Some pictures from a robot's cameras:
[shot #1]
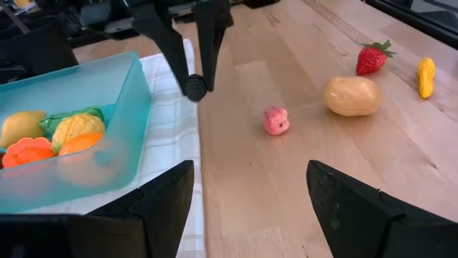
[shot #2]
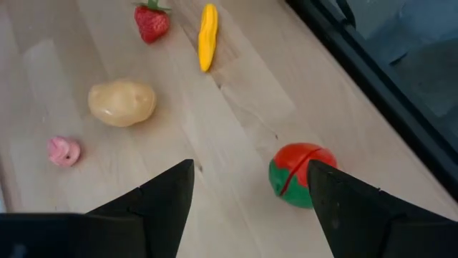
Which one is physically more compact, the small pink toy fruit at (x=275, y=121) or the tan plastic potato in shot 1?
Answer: The small pink toy fruit.
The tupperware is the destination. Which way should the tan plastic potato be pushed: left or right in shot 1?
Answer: Left.
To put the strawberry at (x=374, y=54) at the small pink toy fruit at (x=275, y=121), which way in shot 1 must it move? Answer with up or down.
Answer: Down.
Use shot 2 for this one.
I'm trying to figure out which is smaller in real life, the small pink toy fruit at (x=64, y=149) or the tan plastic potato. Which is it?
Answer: The small pink toy fruit.
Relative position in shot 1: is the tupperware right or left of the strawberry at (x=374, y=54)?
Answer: Left.
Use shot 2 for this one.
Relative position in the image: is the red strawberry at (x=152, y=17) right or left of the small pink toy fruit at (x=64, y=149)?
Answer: Right.
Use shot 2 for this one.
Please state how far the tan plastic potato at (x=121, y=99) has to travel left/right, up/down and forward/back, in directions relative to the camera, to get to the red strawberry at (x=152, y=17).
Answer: Right 1.7 centimeters, up 8.0 centimeters, forward 2.2 centimeters.
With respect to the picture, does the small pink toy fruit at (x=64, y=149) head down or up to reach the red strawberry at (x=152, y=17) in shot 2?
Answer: Up.
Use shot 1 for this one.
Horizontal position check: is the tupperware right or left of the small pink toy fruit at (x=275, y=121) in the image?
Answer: Left.
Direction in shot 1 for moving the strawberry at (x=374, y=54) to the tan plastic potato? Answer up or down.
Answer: Down.
